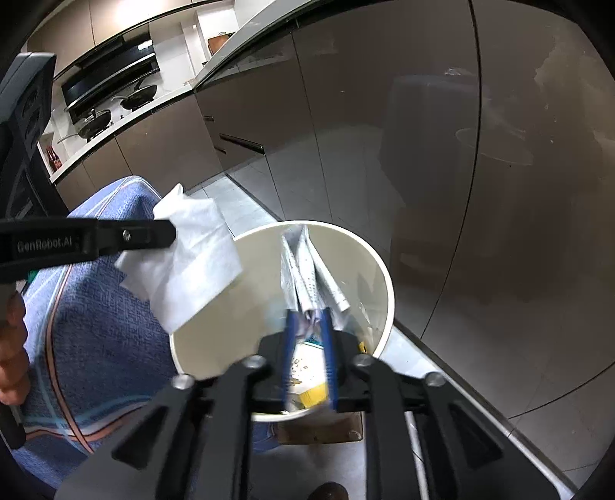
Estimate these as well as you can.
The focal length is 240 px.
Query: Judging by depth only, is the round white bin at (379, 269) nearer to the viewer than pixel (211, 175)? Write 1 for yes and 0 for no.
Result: 1
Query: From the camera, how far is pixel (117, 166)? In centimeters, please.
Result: 112.2
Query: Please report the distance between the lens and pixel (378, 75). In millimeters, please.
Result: 235
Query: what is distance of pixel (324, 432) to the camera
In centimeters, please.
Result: 28.3
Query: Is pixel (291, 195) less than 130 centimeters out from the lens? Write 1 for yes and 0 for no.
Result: 1
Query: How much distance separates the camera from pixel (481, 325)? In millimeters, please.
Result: 306
